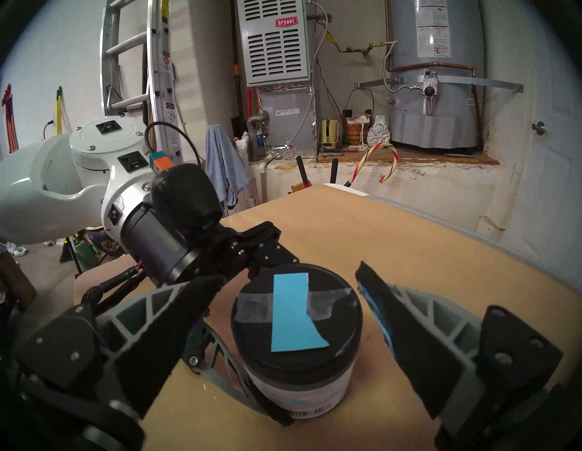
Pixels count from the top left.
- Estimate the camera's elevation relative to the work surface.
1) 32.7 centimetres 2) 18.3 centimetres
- 2
